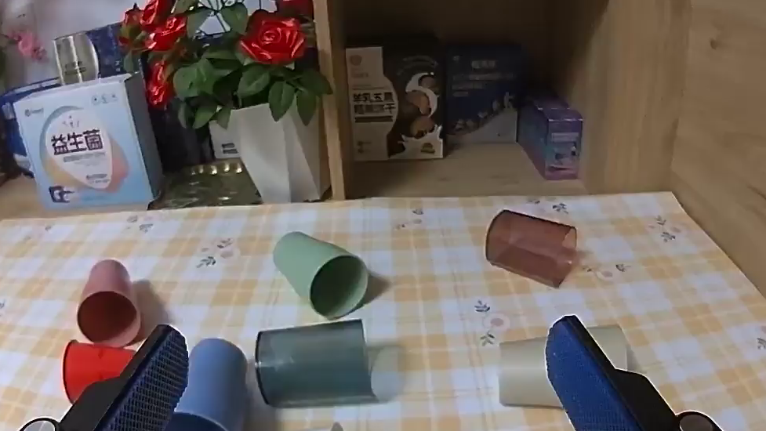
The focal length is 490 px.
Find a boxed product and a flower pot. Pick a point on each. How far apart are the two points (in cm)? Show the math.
Boxed product: pixel (394, 79), depth ≈ 85.0 cm
Flower pot: pixel (281, 153), depth ≈ 71.4 cm
Offset in the image plane ≈ 23.1 cm
Depth offset = 85.0 - 71.4 = 13.6 cm
Total distance = √(offset in the image plane² + depth offset²) = √(23.1² + 13.6²) = 26.8 cm
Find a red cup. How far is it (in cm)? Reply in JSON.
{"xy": [85, 362], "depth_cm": 36.6}
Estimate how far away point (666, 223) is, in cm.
61.4
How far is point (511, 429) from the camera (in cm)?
35.6
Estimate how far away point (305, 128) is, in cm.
70.7
